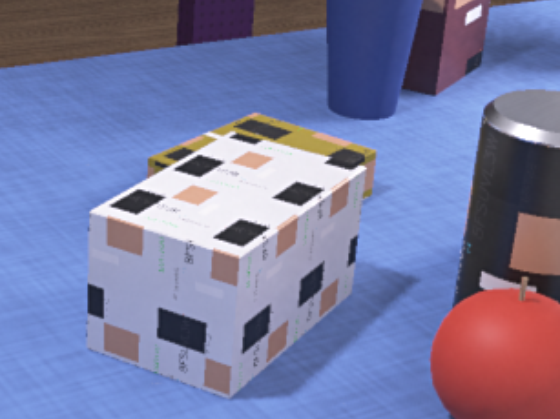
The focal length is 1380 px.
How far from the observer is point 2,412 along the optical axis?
0.58 m

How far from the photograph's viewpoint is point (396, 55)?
93.4 cm

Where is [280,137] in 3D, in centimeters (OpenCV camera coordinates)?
(0.0, -4.3, 82.5)

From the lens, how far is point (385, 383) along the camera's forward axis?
632 millimetres

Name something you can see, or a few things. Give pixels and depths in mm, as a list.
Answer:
- cup (369,37): 921 mm
- can (544,197): 603 mm

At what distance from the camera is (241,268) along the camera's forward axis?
1.914 feet

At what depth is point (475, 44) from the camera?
1055 mm

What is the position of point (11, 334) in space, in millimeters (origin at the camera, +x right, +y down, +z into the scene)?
(-126, 59, 645)

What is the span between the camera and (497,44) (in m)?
1.14

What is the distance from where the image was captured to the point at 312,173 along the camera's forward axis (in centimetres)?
66.8

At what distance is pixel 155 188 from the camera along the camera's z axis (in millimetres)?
637
